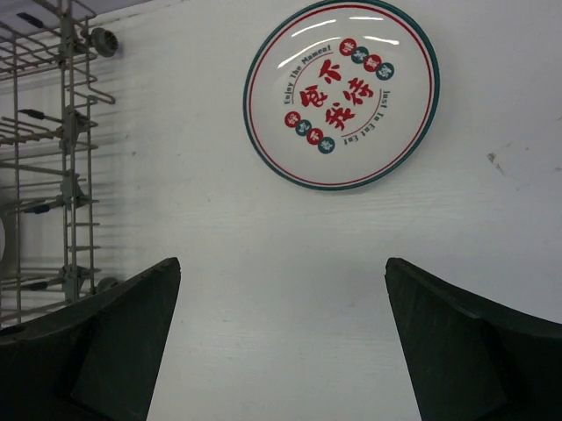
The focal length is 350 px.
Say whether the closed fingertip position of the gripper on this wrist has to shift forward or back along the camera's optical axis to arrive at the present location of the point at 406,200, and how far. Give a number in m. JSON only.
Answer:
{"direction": "forward", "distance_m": 0.210}

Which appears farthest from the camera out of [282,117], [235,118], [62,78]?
[62,78]

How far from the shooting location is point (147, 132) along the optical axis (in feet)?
1.50

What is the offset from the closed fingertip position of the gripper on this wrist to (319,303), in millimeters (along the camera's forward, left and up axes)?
(233, -39, -76)

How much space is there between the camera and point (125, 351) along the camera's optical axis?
0.322 ft

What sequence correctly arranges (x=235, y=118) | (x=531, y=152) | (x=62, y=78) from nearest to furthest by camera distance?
(x=531, y=152) → (x=235, y=118) → (x=62, y=78)

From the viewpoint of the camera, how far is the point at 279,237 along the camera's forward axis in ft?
1.30

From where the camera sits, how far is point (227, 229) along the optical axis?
41.7 cm

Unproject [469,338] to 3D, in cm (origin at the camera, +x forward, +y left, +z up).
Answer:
(8.2, -4.4, -3.0)

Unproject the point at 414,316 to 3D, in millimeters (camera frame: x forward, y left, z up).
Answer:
(117, -44, -35)

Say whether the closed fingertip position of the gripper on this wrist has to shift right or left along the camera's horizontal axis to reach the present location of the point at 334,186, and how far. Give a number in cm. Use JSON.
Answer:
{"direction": "right", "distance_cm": 5.1}

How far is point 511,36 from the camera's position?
1.099 feet

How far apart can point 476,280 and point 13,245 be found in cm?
62.2

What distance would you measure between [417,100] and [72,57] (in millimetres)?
393

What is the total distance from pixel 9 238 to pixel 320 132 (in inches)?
19.32

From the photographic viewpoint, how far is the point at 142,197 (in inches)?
17.89

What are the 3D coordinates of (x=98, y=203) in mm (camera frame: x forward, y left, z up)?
(475, 258, 14)

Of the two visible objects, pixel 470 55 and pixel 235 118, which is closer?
pixel 470 55

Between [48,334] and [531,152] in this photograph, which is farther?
[531,152]

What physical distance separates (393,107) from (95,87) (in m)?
0.41

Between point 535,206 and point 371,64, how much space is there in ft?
0.71

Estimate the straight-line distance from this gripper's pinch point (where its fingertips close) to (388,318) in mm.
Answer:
253

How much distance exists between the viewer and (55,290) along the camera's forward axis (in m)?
0.47

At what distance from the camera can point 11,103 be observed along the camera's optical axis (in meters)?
0.50

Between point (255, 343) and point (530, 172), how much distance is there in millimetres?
338

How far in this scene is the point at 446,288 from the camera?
0.346ft

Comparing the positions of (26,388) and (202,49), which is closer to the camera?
(26,388)
